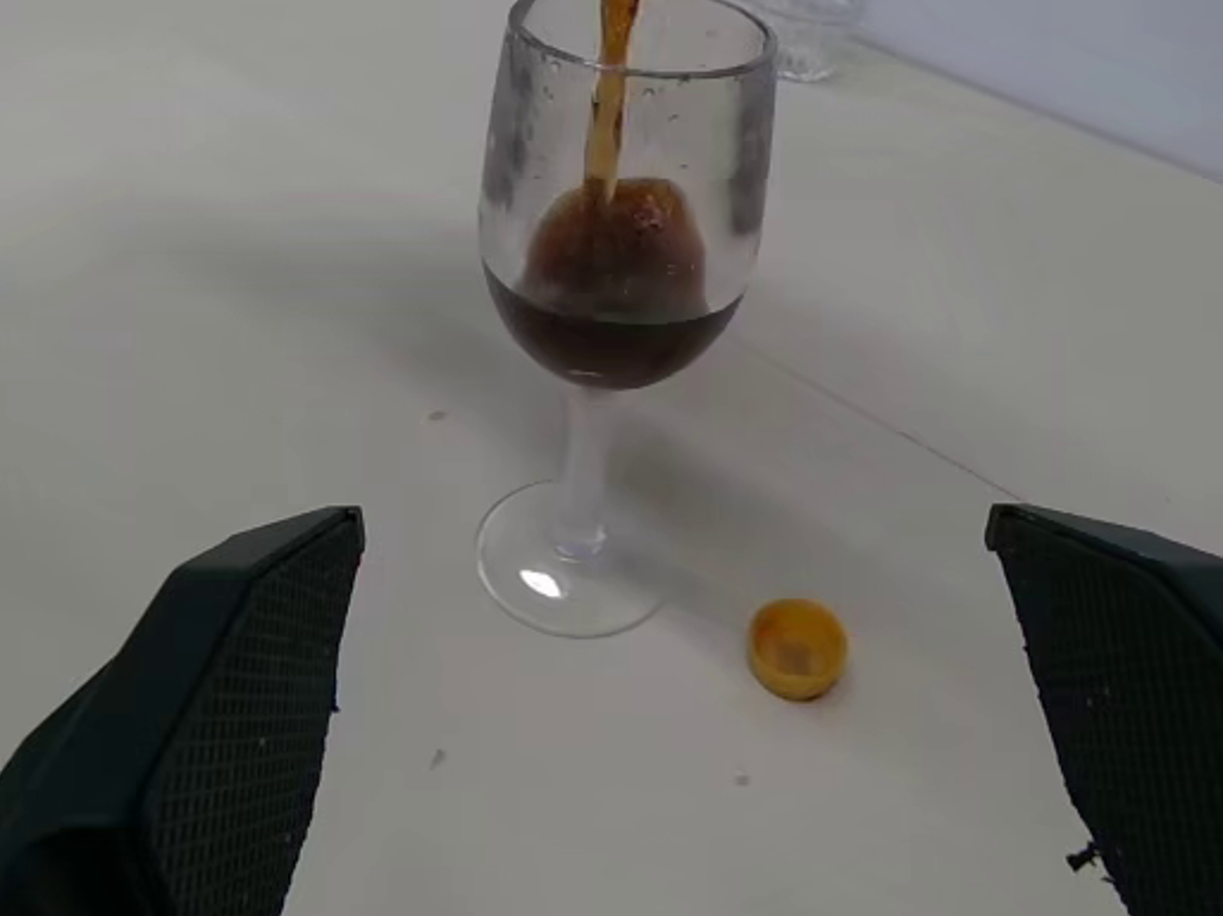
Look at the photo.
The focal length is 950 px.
[request] how wide would u say the yellow cap at (797, 642) is
In inches, please. A rough figure will do.
[reply] approximately 1 inch
[request] The yellow cap at (797, 642) from the thin stem at (580, 535), distance (inches)? A rough figure will do.
[reply] approximately 3 inches
